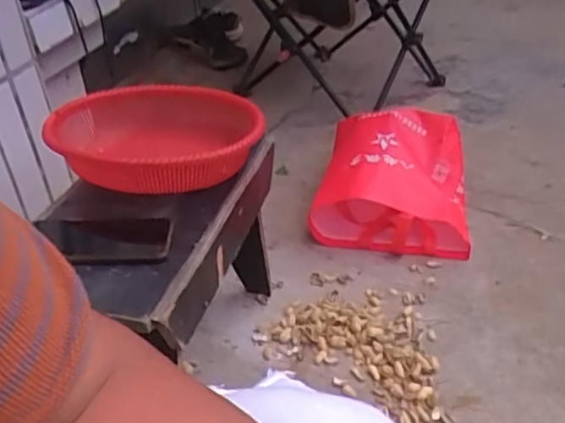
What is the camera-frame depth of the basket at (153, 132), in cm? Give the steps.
Opposite edges: (42, 135), (263, 135)
Actual size across the line of sight ≈ 32.4 cm
Size in the image = 263 − 42 = 221 px
Focal length ≈ 610 px
Distance from the camera = focal length × actual size / size in the image = 610 × 32.4 / 221 = 89.4 cm
